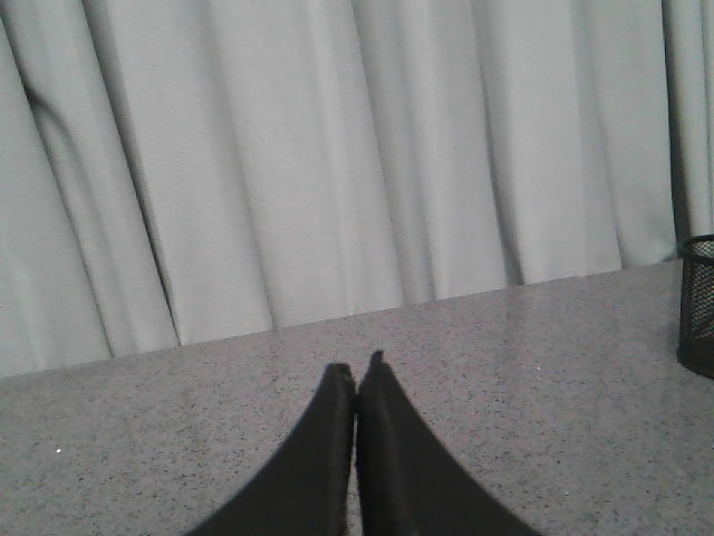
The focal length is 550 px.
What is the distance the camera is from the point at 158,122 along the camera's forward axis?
1.832 feet

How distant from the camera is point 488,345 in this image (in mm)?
538

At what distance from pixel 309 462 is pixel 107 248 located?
570mm

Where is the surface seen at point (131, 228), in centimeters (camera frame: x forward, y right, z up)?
(57.6, -23.6, 1.8)

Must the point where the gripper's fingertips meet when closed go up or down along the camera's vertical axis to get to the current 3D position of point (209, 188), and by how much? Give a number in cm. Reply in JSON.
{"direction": "up", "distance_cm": 9.4}

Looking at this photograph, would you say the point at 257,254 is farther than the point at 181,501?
Yes

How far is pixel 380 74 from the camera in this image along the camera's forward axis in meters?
0.610

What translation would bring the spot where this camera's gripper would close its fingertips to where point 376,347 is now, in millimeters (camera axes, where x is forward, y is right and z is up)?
(445, 19, -71)

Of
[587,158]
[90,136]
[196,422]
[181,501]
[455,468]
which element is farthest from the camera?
[587,158]

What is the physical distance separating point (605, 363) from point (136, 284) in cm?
46.9

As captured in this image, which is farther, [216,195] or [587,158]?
[587,158]

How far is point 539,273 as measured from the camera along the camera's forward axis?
686mm

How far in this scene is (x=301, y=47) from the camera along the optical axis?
58.1cm

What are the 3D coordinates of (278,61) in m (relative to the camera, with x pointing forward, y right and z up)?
(0.585, -0.084, 0.195)

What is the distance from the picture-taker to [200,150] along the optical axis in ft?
1.883

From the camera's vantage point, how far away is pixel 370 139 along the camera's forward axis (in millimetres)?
605

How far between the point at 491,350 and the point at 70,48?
490 millimetres

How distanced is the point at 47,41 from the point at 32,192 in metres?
0.146

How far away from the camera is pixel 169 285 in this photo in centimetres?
60.8

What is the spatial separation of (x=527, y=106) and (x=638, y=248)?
26.7 cm

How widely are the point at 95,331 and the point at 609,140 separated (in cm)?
64.4

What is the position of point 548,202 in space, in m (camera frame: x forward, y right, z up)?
(0.660, 0.228, 0.052)

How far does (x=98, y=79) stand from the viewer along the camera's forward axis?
1.770ft

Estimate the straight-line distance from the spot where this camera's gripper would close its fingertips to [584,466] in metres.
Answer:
0.303

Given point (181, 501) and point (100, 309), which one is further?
point (100, 309)

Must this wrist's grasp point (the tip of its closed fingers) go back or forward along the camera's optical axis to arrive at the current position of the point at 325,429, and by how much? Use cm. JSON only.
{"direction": "back", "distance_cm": 3.2}

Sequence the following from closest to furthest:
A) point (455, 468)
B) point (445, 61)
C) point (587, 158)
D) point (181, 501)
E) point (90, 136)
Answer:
point (455, 468), point (181, 501), point (90, 136), point (445, 61), point (587, 158)
